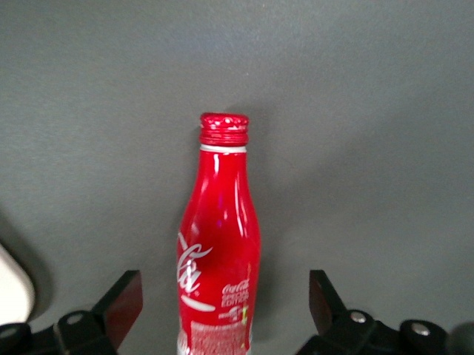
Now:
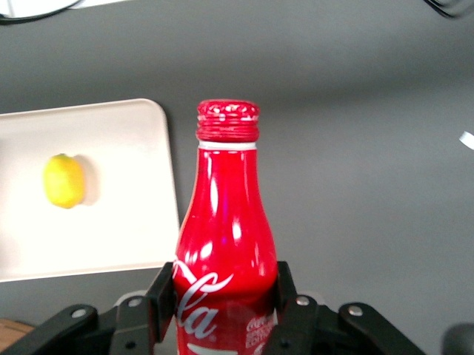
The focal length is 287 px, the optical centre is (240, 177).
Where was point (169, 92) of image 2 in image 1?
out of view
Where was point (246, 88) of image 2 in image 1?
out of view
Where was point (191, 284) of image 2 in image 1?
moved
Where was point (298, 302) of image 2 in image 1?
on the gripper
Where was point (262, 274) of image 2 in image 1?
moved
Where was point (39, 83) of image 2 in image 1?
out of view
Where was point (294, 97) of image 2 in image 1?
out of view
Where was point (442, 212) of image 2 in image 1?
out of view
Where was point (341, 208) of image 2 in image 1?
[346, 32]
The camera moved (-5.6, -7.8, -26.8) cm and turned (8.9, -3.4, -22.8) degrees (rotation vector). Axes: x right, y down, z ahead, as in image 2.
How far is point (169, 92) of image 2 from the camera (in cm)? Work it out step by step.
In image 1: out of view, so can't triangulate
Estimated depth ≈ 44.2 cm
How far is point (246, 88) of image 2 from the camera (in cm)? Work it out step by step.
In image 1: out of view, so can't triangulate
Estimated depth ≈ 44.1 cm
